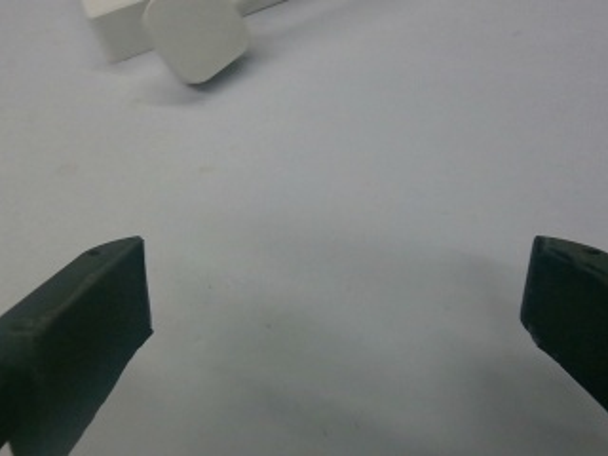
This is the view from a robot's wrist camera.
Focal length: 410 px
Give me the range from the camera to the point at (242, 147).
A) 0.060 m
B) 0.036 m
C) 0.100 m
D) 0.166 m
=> D
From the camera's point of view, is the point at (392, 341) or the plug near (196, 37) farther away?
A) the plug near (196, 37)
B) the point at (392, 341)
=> A
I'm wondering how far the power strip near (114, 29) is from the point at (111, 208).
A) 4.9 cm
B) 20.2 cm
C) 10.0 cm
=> C
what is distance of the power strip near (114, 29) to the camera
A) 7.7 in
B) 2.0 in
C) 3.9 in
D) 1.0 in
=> A
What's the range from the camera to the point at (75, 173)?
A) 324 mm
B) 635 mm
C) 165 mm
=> C
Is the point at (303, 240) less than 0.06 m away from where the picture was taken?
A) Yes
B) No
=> B
